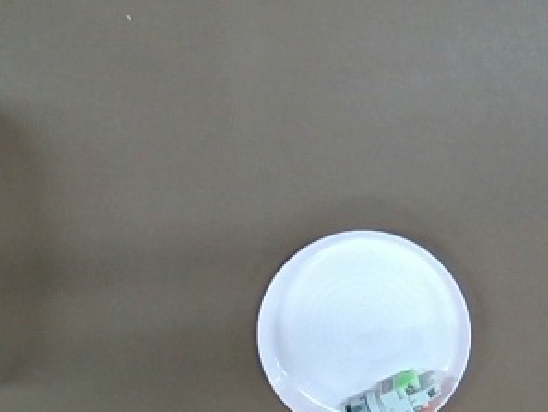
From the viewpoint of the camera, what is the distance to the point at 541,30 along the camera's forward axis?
577 millimetres

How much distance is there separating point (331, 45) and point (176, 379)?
12.83 inches

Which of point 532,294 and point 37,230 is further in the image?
point 37,230

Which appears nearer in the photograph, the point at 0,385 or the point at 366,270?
the point at 366,270

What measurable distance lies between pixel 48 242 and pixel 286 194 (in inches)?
8.50

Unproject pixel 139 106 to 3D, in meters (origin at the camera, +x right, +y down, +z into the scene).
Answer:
(-0.114, -0.086, 0.638)

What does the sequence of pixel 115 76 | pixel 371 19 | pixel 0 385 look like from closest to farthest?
1. pixel 371 19
2. pixel 115 76
3. pixel 0 385

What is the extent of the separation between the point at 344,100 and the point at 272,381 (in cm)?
25.0

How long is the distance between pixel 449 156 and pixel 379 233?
0.295 feet

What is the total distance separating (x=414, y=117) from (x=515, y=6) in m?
0.126

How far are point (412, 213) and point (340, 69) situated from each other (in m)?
0.138

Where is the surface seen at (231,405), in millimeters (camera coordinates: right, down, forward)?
(-36, 179, 652)

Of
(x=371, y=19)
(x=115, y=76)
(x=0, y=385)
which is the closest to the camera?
(x=371, y=19)

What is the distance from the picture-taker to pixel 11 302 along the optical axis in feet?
2.210

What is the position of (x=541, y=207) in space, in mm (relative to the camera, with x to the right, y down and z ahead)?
(231, 1, 592)

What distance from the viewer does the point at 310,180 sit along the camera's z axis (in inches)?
24.46

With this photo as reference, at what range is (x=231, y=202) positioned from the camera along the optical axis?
0.634 m

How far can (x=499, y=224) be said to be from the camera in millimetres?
599

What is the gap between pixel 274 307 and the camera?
632 mm

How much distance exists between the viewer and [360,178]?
0.614m

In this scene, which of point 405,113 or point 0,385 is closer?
point 405,113

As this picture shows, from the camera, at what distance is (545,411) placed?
1.994ft

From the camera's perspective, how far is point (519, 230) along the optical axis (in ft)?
1.958
